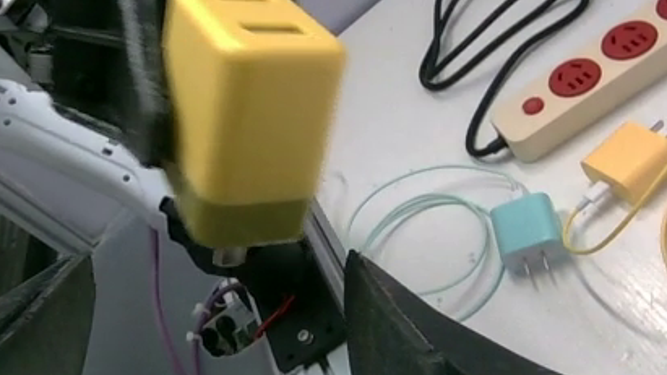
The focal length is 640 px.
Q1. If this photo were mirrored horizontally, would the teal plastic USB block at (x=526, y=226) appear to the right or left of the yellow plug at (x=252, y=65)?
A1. left

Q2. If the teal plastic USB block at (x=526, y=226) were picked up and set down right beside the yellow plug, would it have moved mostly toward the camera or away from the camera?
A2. toward the camera

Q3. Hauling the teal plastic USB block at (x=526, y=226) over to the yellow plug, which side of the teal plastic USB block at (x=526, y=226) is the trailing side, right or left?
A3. right

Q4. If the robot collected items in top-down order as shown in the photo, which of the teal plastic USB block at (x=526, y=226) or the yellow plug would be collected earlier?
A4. the yellow plug

